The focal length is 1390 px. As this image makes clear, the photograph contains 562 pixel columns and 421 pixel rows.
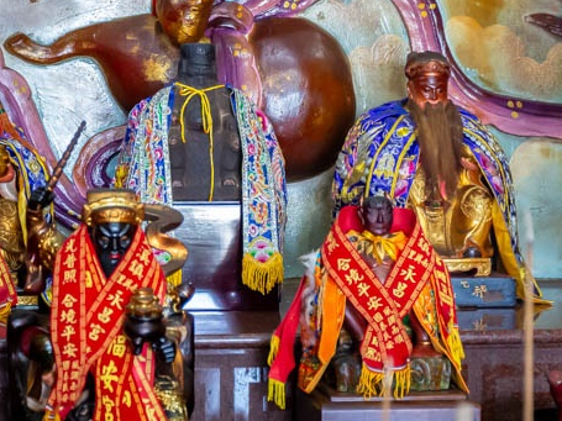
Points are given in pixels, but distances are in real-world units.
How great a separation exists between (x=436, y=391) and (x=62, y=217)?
226cm

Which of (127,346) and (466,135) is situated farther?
(466,135)

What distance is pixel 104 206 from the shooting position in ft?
11.5

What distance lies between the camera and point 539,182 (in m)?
5.91

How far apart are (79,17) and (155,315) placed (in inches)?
96.2

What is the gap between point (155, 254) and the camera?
3.68 m

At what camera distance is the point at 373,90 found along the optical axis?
578cm

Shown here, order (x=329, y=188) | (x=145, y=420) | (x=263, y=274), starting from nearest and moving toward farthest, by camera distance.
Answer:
(x=145, y=420) < (x=263, y=274) < (x=329, y=188)

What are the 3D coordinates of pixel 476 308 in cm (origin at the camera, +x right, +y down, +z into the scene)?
(67, 33, 481)

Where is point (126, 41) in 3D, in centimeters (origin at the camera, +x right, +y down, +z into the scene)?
(-62, -68, 551)

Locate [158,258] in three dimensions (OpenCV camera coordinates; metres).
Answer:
(-0.33, 0.13, 3.80)

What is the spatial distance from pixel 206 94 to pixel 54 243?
103cm

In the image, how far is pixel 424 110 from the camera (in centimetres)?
500

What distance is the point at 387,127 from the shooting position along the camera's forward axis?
16.3 feet

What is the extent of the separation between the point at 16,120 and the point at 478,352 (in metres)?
2.29

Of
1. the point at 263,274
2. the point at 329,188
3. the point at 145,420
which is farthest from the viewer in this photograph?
the point at 329,188

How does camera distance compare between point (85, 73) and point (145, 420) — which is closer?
point (145, 420)

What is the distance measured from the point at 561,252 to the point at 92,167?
2.01 m

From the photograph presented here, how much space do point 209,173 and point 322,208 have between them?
996 mm

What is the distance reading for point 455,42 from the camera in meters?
5.85

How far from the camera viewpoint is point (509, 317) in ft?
14.8

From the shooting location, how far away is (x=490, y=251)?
501cm

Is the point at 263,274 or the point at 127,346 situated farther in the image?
the point at 263,274
